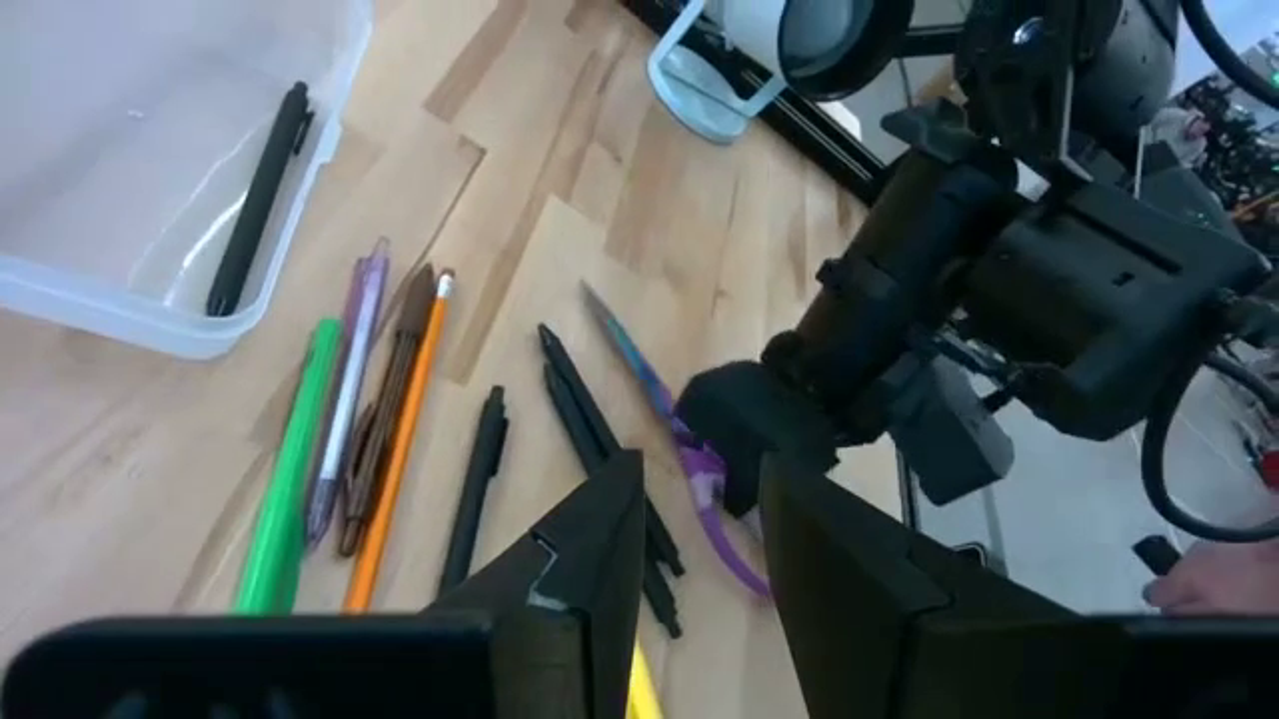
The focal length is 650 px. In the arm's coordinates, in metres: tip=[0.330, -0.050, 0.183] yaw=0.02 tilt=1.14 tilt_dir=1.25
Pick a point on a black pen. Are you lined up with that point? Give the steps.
Black pen: pixel (490, 430)
Where the gripper would land if it went straight down: (348, 698)
Error right in the picture ≈ 0.029 m
Error up in the picture ≈ 0.121 m
Picture right, in the arm's axes = (cos(yaw), sin(yaw)) = (cos(0.02), sin(0.02)) = (1.000, 0.020)
Picture up, in the arm's axes = (-sin(yaw), cos(yaw)) = (-0.020, 1.000)
Move = error right × picture right + error up × picture up = 0.029 × (1.000, 0.020) + 0.121 × (-0.020, 1.000) = (0.027, 0.122) m
Target = tip + move = (0.330, -0.050) + (0.027, 0.122) = (0.357, 0.072) m
Length of the move = √(0.027² + 0.122²) = 0.125 m
Lined up (within 0.02 m)? 0.125 ≥ 0.02, so no
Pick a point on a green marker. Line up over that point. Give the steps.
Green marker: pixel (272, 566)
Where the gripper would land if it went straight down: (348, 698)
Error right in the picture ≈ -0.041 m
Error up in the picture ≈ 0.039 m
Picture right, in the arm's axes = (cos(yaw), sin(yaw)) = (cos(0.02), sin(0.02)) = (1.000, 0.020)
Picture up, in the arm's axes = (-sin(yaw), cos(yaw)) = (-0.020, 1.000)
Move = error right × picture right + error up × picture up = -0.041 × (1.000, 0.020) + 0.039 × (-0.020, 1.000) = (-0.042, 0.038) m
Target = tip + move = (0.330, -0.050) + (-0.042, 0.038) = (0.288, -0.012) m
Length of the move = √((-0.042)² + 0.038²) = 0.057 m
Lined up before moving (within 0.02 m)? 0.057 ≥ 0.02, so no
